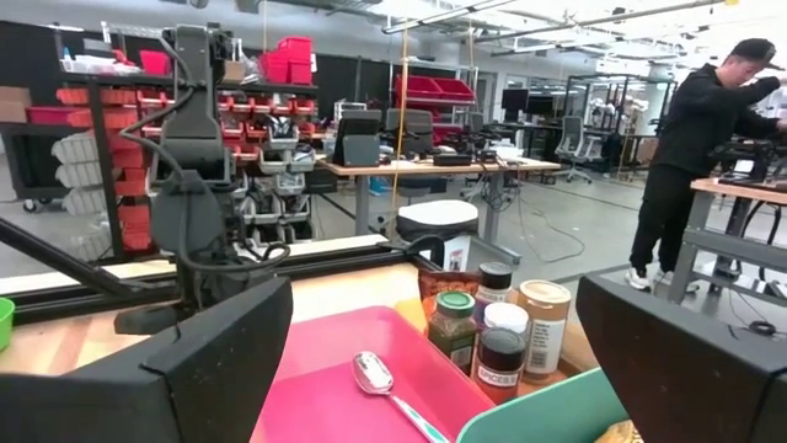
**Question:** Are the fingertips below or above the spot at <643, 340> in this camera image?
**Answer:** above

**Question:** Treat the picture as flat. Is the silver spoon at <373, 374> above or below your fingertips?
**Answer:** below

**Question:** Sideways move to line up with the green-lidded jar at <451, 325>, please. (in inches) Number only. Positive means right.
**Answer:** +2.0

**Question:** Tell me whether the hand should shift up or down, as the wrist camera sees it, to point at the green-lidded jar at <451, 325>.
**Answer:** down

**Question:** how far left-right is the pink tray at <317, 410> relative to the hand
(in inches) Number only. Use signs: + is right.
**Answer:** -3.7

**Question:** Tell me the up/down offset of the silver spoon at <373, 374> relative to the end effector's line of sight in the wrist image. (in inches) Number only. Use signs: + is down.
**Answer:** +10.6

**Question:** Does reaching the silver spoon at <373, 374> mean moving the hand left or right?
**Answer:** left

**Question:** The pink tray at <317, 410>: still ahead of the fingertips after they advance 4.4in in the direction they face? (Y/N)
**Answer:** Y

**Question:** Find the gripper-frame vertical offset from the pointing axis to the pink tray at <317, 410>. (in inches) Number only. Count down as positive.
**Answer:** +10.9

